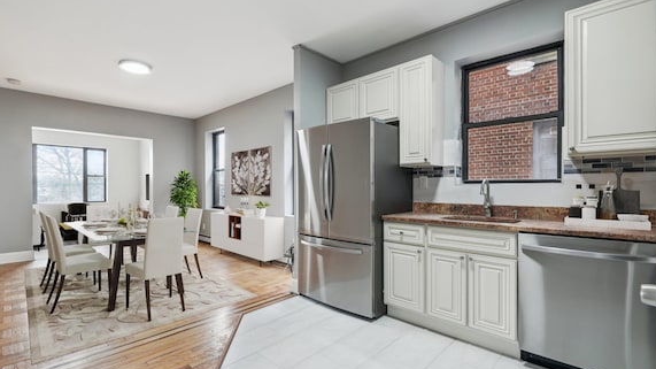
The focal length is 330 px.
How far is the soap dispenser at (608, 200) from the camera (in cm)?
215.2
